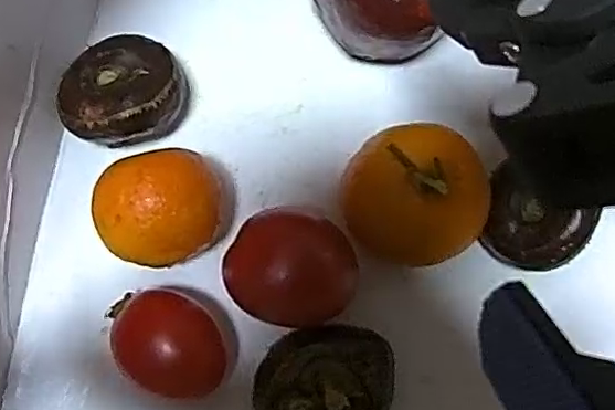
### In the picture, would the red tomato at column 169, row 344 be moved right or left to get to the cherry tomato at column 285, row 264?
right

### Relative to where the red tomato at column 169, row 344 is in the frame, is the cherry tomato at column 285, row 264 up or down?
up

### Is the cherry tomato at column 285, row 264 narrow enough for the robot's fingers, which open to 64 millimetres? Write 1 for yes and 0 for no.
1

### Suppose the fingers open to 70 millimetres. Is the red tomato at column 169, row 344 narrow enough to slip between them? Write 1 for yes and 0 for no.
1

